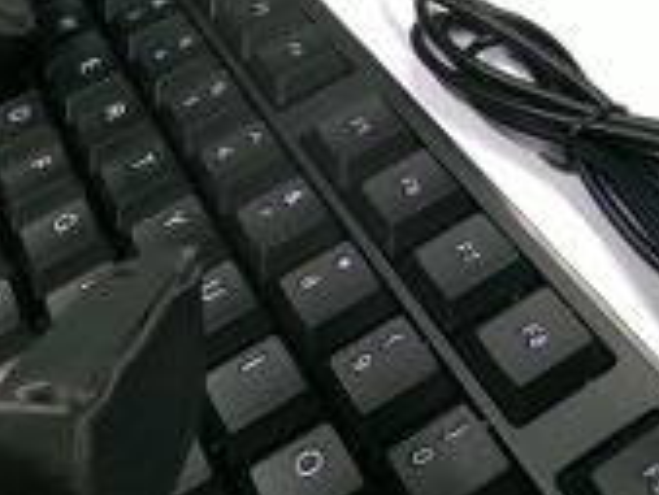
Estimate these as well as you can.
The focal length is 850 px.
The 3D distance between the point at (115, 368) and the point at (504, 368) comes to 74 millimetres.
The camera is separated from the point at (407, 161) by 158 millimetres.
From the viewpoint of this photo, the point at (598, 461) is 118 millimetres away.
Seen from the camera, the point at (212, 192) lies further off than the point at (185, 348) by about 80 millimetres.
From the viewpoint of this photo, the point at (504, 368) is 129 millimetres away.
